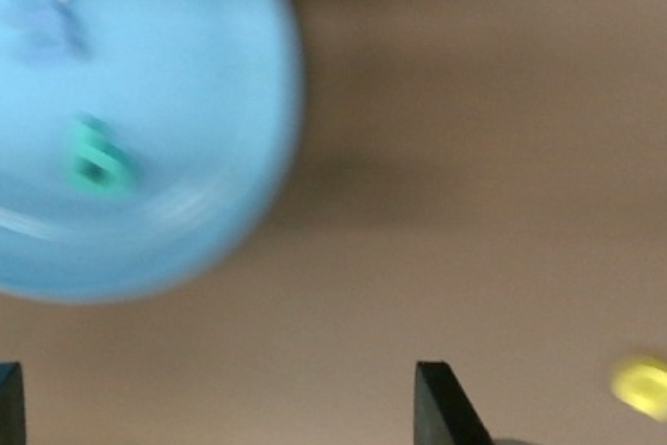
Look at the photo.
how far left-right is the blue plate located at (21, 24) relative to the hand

Left 8.2 cm.

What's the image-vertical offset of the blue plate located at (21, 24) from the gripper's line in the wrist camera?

Up 9.3 cm.

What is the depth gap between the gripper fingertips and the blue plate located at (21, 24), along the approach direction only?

9.6 cm.

